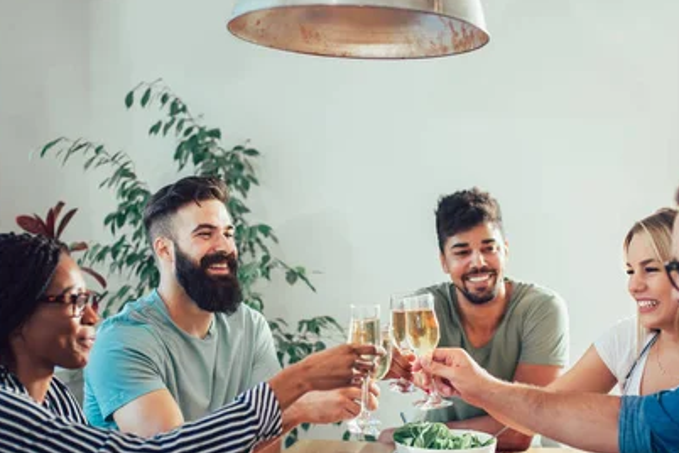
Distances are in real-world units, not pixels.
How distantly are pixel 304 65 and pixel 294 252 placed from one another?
880 mm

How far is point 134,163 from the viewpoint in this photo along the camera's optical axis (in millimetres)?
4601

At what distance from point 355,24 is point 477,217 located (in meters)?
1.18

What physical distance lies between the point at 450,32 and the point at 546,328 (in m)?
1.30

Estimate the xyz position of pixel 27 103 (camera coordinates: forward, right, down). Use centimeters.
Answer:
(405, -133, -52)

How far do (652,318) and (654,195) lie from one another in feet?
5.99

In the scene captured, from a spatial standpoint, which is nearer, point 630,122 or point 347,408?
point 347,408

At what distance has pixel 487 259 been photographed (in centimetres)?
299

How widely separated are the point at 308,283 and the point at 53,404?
84.1 inches

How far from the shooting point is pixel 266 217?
4438 mm

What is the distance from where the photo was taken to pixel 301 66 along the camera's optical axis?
4.38m

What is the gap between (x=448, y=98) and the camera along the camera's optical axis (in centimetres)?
424

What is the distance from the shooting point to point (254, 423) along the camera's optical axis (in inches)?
63.8

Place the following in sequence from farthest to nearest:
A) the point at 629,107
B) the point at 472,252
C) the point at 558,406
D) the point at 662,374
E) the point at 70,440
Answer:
the point at 629,107
the point at 472,252
the point at 662,374
the point at 558,406
the point at 70,440

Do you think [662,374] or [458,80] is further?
[458,80]

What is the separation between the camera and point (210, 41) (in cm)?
449

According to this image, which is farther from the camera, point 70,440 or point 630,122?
point 630,122

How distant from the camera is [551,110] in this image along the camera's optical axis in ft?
13.6

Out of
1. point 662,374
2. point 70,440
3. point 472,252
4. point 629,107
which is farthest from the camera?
point 629,107

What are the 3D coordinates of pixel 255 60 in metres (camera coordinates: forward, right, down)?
(4.44, -0.39, -0.79)

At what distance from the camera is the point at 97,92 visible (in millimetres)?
4573

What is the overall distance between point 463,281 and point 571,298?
1272mm

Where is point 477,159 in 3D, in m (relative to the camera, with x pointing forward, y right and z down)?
(4.21, 0.63, -0.30)
